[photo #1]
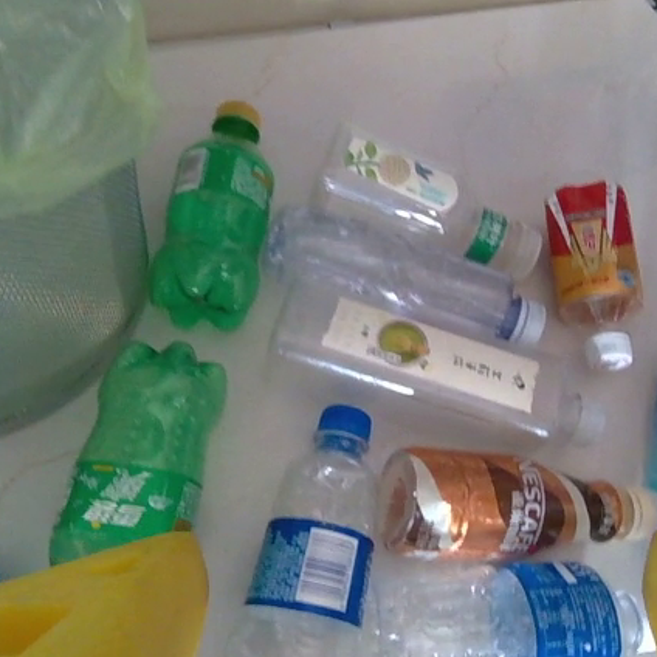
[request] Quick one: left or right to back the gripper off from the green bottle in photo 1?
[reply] right
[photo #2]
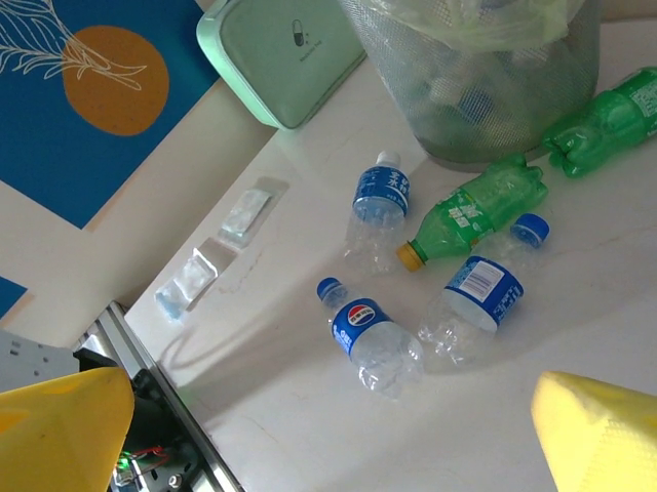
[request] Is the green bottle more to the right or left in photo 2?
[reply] right
